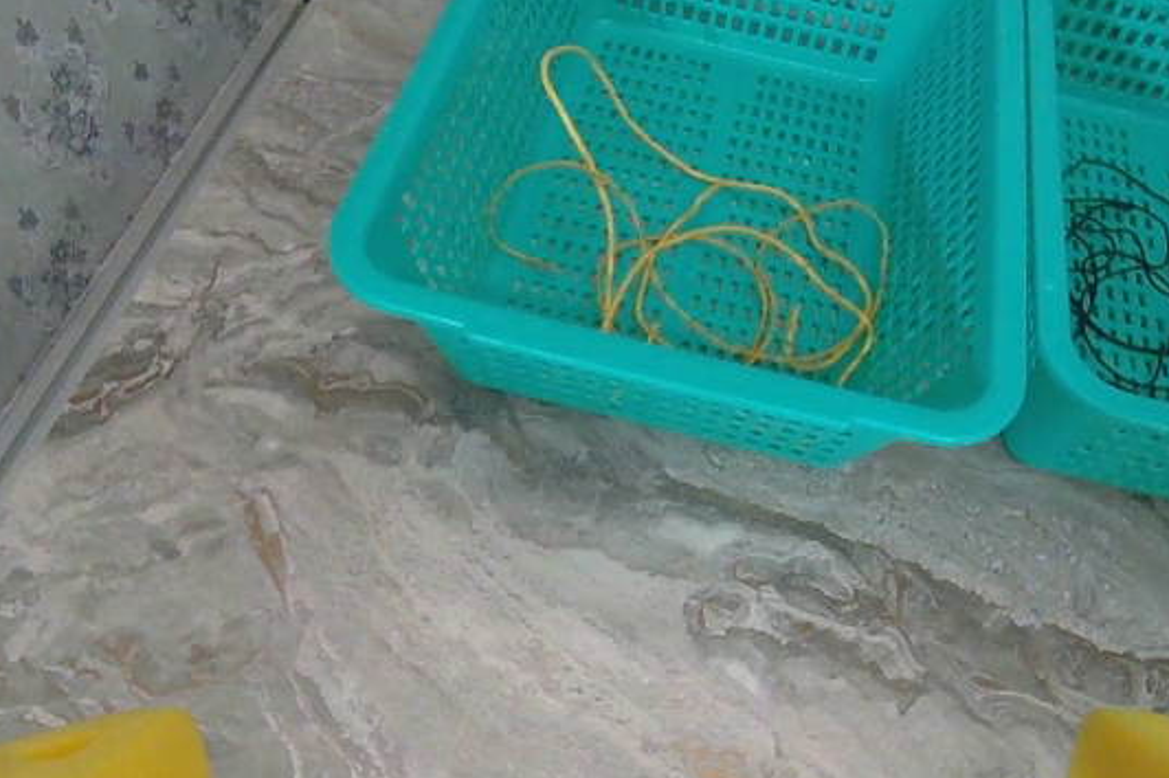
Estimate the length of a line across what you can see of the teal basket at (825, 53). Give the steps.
Actual span ≈ 27.3 cm
Opposite edges: (354, 184), (1022, 184)
Span in the image = 1022 - 354 = 668 px
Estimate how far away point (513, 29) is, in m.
0.431
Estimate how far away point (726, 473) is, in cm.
40.3
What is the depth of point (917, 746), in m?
0.351
